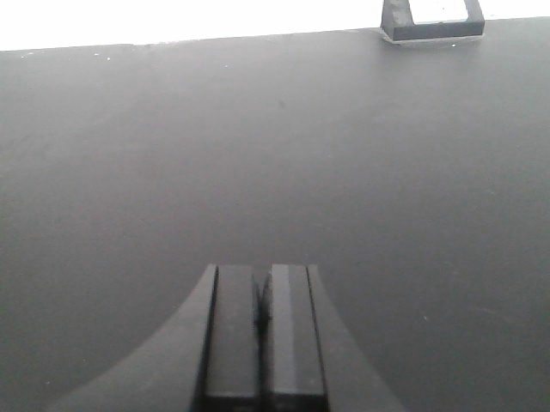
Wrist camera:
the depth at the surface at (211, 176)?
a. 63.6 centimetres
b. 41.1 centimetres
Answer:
b
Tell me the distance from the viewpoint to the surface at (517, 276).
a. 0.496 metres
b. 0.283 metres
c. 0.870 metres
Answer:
b
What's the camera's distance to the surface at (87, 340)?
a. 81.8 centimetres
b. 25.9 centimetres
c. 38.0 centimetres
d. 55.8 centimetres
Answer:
b
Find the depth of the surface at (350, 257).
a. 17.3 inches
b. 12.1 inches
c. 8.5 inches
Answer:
b
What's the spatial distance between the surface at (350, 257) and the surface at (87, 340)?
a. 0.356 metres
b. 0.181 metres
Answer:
b
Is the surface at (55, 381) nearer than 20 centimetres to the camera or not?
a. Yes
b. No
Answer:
b
